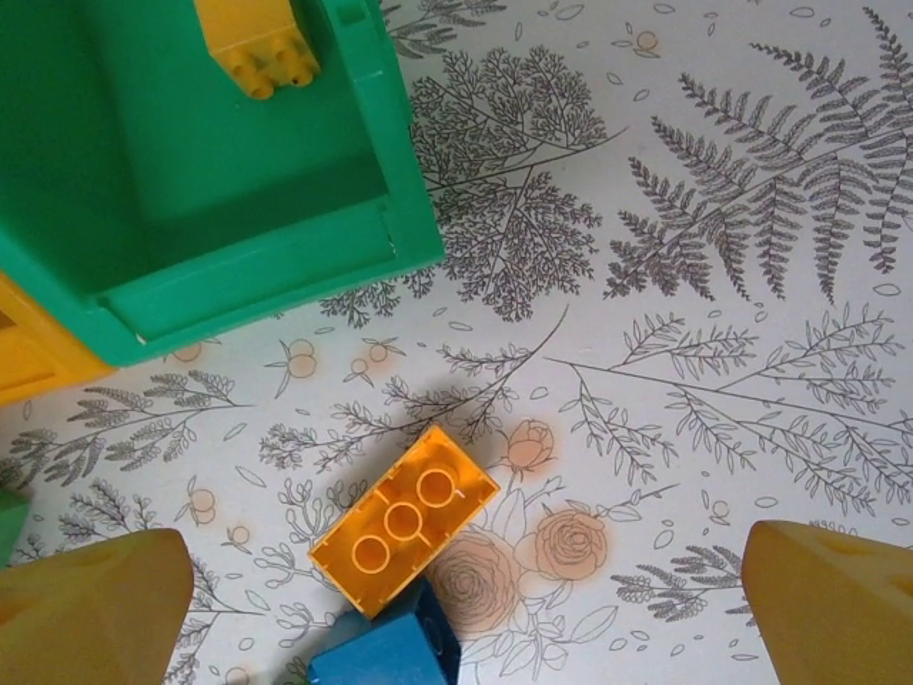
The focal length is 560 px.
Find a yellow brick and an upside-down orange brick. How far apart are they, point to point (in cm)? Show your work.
Yellow brick: pixel (257, 43), depth: about 18.9 cm
Upside-down orange brick: pixel (404, 518), depth: about 19.5 cm
Gap across the image: about 17.2 cm
Depth gap = 19.5 - 18.9 = 0.6 cm
Straight-line distance = sqrt(gap across the image^2 + depth gap^2) = sqrt(17.2^2 + 0.6^2) = 17.2 cm
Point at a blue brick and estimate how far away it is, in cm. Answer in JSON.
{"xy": [385, 650], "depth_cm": 17.8}
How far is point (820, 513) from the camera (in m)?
0.201
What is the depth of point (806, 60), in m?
0.209
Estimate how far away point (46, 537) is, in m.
0.221
